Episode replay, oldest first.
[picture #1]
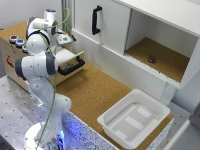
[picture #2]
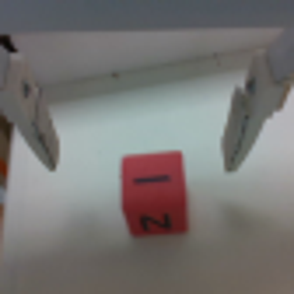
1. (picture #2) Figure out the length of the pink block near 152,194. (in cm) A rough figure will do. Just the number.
4
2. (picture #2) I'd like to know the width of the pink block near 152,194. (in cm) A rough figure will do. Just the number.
3
